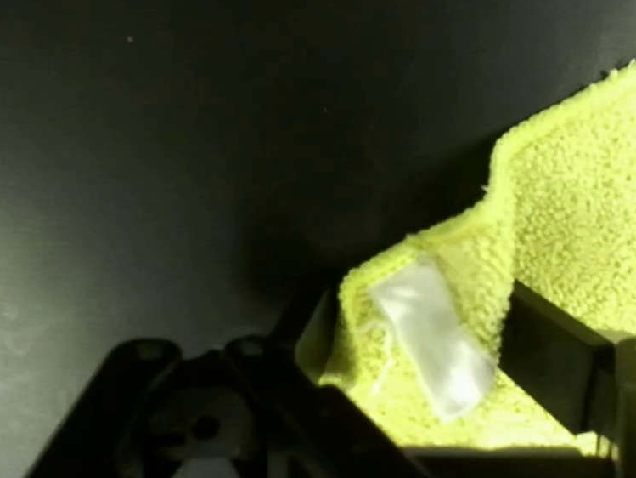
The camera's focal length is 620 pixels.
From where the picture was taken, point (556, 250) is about 15.8 centimetres away.
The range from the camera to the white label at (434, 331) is 15.2 centimetres.
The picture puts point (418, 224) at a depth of 16.1 centimetres.
